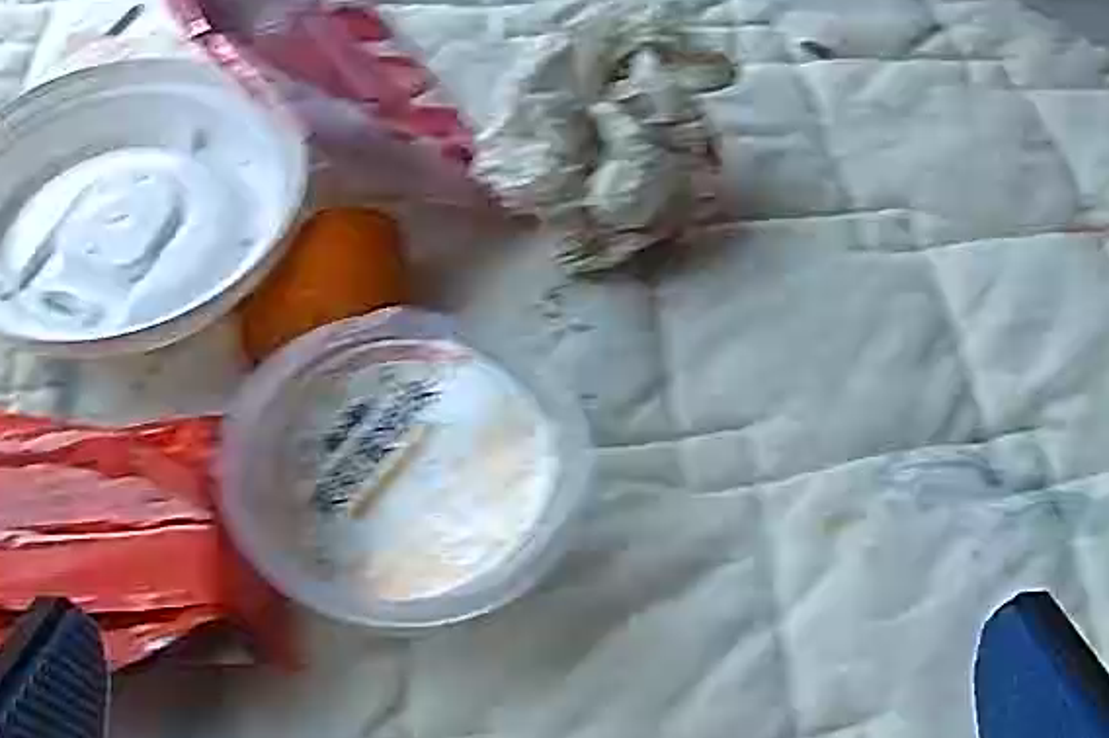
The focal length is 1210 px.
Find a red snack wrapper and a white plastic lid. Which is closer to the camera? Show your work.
Red snack wrapper: at (280, 10), depth ≈ 31.0 cm
White plastic lid: at (399, 477), depth ≈ 23.5 cm
Depths: 23.5 < 31.0
Closer: white plastic lid
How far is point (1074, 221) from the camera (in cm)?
33.0
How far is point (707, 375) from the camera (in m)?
0.284
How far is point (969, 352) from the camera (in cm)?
29.6
